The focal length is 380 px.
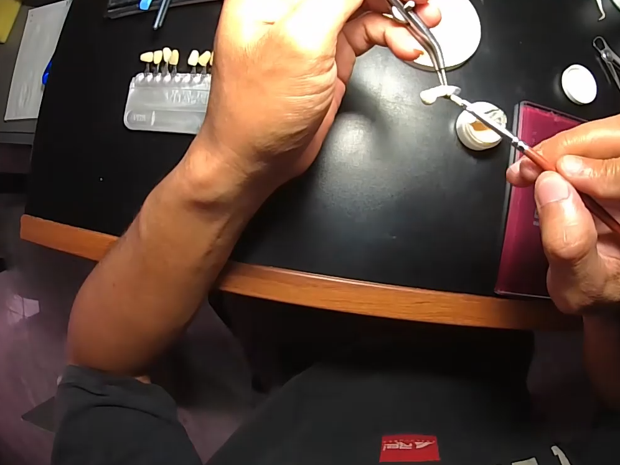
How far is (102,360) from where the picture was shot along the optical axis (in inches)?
9.59

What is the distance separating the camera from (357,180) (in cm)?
26.9

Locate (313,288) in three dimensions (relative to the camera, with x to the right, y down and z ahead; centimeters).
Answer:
(0.2, 4.0, 27.3)

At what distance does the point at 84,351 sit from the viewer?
0.798 feet

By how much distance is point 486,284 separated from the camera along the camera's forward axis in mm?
263

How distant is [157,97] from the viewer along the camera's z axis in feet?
0.877

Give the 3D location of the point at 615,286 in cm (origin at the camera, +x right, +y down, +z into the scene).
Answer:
(13.4, 2.6, 12.8)

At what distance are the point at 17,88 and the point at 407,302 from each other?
0.679m

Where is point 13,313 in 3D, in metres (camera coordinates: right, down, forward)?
(-1.230, 0.353, 1.202)

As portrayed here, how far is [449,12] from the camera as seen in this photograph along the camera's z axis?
0.243 meters

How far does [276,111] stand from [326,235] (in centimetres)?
14.2

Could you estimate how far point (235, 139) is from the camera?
15.2 centimetres

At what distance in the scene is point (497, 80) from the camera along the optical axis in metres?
0.252

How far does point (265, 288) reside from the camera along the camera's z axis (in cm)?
27.6

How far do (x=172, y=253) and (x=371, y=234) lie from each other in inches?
5.47

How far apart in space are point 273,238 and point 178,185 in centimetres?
11.2

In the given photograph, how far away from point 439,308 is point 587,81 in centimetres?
22.5
